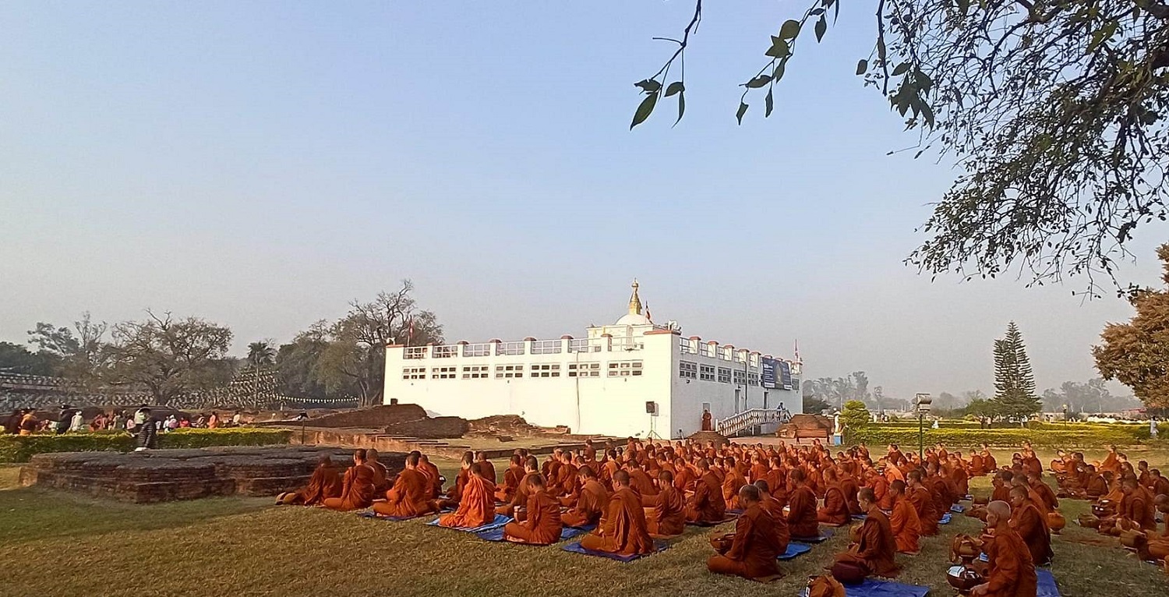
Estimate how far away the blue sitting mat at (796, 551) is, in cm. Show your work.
Edges: (777, 558), (810, 544)
True size ≈ 38.9 cm
Size in the image = √((810 − 777)² + (558 − 544)²) = 36 px
Focal length ≈ 730 px
Depth = focal length × true size ÷ size in the image = 730 × 38.9 ÷ 36 = 788.8 cm
